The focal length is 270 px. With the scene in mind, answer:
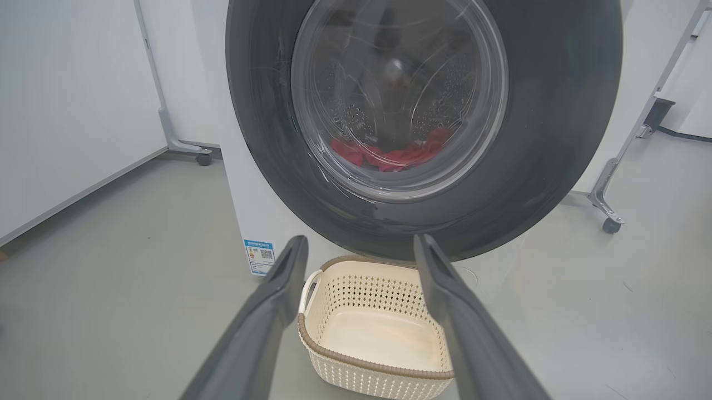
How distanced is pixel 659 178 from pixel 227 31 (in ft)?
7.396

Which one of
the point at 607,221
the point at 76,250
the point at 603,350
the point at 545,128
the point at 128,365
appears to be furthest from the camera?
the point at 607,221

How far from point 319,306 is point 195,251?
40.6 cm

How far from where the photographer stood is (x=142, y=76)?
91.0 centimetres

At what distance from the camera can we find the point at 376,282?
1.933 ft

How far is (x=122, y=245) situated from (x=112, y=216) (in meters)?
0.176

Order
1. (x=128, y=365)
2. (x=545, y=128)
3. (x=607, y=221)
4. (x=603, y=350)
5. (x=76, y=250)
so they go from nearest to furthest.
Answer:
1. (x=545, y=128)
2. (x=128, y=365)
3. (x=603, y=350)
4. (x=76, y=250)
5. (x=607, y=221)

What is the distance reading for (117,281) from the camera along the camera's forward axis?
0.609 meters

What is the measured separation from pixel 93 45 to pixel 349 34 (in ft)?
2.804

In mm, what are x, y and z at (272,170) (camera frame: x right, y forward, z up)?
(-148, 474, 69)

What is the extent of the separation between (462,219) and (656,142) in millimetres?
3152

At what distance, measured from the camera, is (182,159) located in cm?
116.3

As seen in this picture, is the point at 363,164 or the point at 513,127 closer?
the point at 513,127

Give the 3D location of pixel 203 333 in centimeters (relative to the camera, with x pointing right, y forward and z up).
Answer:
(-30.7, 52.8, -24.5)

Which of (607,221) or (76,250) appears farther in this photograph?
(607,221)

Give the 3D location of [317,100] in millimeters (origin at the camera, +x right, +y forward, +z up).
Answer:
(-68, 456, 185)

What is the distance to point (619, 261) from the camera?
0.827 metres

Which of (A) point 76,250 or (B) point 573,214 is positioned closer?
(A) point 76,250

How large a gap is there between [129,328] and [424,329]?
0.598 m

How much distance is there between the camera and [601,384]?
0.498m

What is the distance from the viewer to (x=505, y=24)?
0.337 metres

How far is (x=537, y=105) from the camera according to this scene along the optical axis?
364 millimetres

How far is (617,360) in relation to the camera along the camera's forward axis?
1.781ft
